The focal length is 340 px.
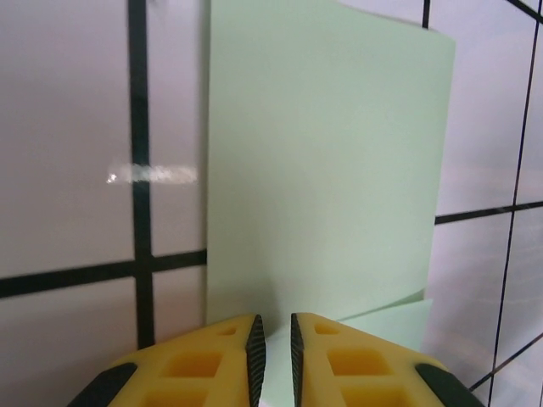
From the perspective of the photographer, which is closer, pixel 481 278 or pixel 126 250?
pixel 126 250

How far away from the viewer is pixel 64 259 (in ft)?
0.217

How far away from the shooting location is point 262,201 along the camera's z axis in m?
0.091

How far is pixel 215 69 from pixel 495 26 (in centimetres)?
14.2

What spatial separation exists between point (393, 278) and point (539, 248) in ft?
0.514

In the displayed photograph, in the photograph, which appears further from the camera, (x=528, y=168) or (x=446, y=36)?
(x=528, y=168)

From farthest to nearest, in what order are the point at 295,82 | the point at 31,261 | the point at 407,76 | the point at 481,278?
the point at 481,278 → the point at 407,76 → the point at 295,82 → the point at 31,261

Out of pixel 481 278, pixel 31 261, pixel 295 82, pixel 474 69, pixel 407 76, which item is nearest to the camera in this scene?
pixel 31 261

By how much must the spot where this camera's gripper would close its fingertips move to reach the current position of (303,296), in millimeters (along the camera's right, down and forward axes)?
(9, -6, 10)

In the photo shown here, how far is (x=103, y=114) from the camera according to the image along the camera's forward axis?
0.219ft

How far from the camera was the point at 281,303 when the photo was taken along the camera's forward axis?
0.324 feet

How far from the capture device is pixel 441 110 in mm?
133

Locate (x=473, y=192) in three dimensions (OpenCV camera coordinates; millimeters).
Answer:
(96, -6, 158)

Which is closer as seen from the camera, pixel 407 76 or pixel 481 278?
pixel 407 76

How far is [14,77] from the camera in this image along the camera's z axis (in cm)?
5.8

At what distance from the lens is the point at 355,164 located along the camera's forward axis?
0.110 metres

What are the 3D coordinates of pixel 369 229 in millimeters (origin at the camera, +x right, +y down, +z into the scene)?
(35, 8, 117)

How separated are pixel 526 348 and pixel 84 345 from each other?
0.912ft

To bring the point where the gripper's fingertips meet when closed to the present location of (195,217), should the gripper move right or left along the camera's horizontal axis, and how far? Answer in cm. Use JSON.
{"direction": "left", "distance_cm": 1.9}

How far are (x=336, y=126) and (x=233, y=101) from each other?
35 mm

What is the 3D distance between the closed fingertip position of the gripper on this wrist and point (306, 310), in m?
0.015

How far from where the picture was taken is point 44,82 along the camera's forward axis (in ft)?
0.199

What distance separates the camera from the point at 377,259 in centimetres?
12.2

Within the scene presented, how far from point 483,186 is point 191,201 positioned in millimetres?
148

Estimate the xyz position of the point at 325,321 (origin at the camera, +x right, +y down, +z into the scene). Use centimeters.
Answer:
(1.4, 2.9, 8.2)

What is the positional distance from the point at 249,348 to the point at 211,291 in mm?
18

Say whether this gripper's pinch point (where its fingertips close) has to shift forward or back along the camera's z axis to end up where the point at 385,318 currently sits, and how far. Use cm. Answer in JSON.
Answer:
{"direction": "forward", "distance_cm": 3.6}
